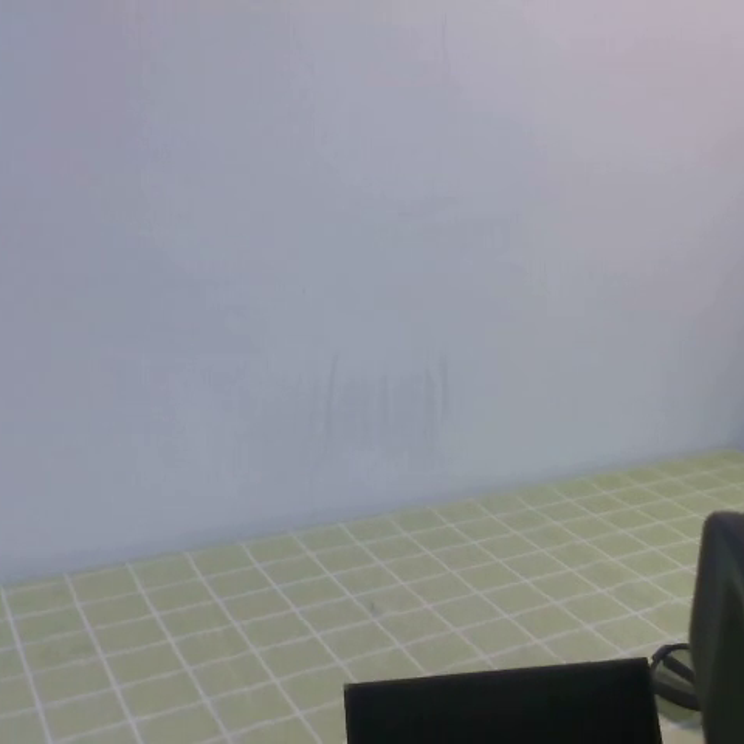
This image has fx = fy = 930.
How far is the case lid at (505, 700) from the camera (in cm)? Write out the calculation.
Physical size ≈ 16.3 cm
Opposite edges: (344, 700), (654, 700)
Size in pixels = 654 - 344 = 310 px
Depth = focal length * physical size / size in pixels = 930 * 16.3 / 310 = 48.9 cm
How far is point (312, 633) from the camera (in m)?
0.667
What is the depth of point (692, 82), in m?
0.908
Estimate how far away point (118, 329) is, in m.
0.732
